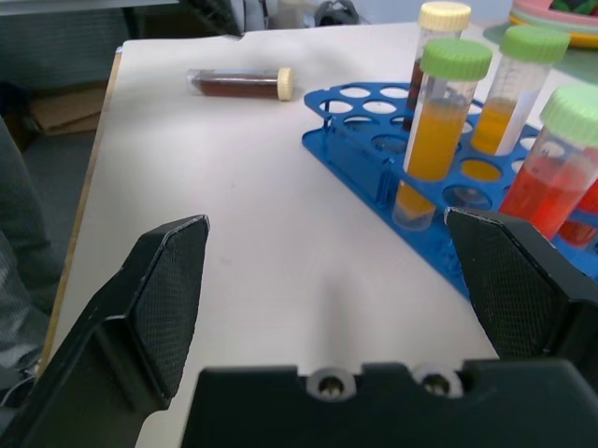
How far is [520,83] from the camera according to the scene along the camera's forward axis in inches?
8.76

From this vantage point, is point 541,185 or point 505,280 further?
point 541,185

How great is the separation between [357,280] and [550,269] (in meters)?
0.155

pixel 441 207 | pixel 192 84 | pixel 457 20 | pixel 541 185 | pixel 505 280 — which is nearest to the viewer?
pixel 505 280

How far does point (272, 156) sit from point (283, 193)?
2.09 inches

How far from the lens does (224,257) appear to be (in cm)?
23.1

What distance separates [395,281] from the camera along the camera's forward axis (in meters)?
0.219

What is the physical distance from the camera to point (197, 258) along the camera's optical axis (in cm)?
9.4

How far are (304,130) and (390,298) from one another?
199 millimetres

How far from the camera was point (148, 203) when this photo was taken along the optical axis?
0.270 metres

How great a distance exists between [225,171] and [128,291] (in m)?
0.246

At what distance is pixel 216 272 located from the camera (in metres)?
0.221

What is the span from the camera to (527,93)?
0.748 feet

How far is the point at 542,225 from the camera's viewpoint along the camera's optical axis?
0.564 ft

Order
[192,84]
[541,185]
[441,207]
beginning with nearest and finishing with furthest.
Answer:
[541,185] < [441,207] < [192,84]

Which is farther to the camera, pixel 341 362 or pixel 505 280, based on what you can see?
pixel 341 362

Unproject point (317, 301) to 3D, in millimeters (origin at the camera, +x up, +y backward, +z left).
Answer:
(-44, -206, -13)

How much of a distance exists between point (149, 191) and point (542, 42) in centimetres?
27.1

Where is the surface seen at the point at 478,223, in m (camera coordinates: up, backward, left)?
(0.000, -0.086, -0.043)

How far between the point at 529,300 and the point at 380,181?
188 mm

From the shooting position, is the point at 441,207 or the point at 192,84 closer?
the point at 441,207

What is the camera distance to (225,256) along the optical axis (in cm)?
23.1

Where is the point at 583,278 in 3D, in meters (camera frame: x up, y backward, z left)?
(-0.010, -0.063, -0.050)
